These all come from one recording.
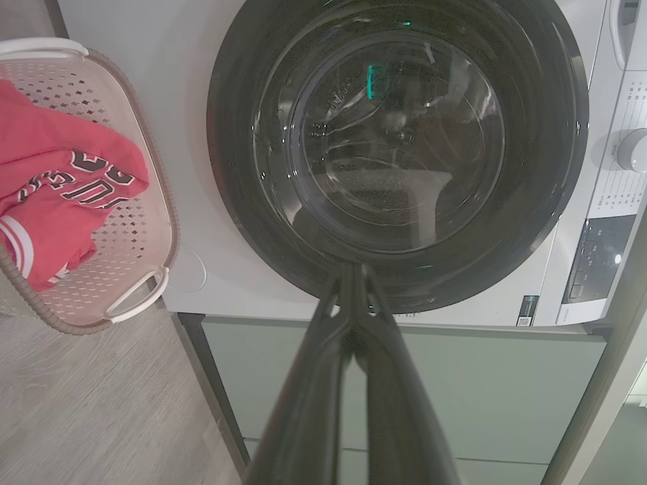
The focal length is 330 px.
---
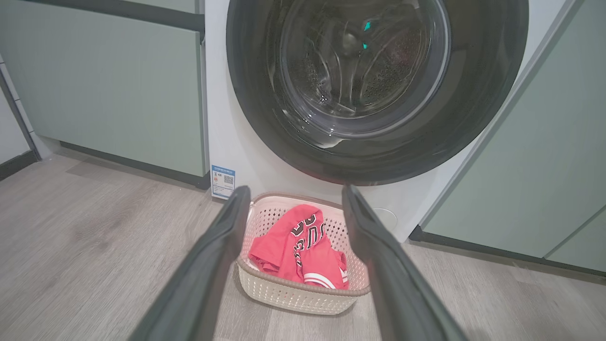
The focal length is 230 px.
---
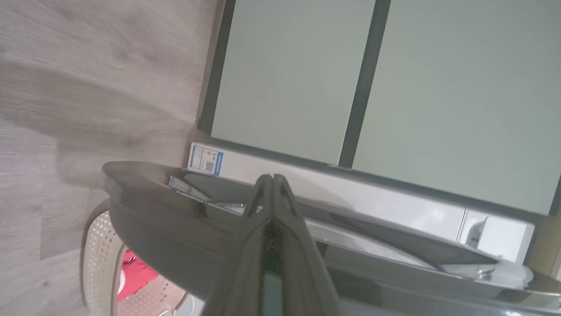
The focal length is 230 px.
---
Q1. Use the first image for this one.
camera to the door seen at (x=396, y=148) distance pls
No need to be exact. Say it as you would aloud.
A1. four hundred eighty-seven millimetres

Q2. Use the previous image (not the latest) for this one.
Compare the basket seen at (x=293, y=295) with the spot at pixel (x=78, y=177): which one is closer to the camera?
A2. the basket seen at (x=293, y=295)

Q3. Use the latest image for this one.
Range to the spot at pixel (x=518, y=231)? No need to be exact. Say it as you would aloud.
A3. three hundred ninety-five millimetres

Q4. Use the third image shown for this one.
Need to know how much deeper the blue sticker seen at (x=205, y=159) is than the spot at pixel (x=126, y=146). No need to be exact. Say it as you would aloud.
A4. one hundred forty-nine millimetres

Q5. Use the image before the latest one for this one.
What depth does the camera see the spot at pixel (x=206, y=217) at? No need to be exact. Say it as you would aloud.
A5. six hundred ninety-two millimetres

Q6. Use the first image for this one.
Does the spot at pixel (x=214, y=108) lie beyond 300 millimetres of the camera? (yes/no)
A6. yes

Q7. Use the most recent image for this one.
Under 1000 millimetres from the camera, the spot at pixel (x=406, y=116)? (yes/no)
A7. yes

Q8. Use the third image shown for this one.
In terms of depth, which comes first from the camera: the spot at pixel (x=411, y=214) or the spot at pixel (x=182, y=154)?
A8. the spot at pixel (x=411, y=214)

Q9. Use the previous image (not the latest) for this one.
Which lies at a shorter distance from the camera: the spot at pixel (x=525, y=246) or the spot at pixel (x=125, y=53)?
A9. the spot at pixel (x=125, y=53)

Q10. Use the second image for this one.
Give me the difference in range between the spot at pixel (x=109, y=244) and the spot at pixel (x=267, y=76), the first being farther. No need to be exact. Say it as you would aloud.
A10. one hundred four millimetres

